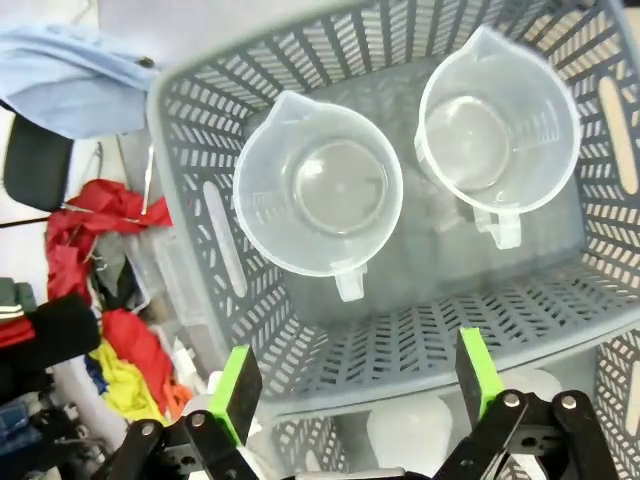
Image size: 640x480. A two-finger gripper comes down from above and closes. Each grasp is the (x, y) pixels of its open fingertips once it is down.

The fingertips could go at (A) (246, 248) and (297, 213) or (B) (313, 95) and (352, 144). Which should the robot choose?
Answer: A

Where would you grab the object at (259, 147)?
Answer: [[232, 142], [305, 169]]

